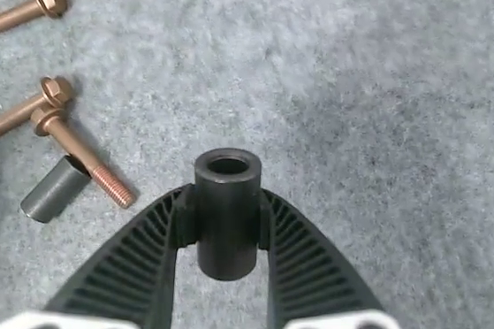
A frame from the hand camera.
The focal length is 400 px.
- depth of the grey metal sleeve at [66, 180]: 21.0 centimetres
- the grey metal sleeve at [66, 180] - width: 1.9 centimetres
- point-to-point distance the grey metal sleeve at [66, 180]–the copper bolt at [50, 3]: 10.9 centimetres
- the copper bolt at [50, 3] camera distance: 24.0 centimetres
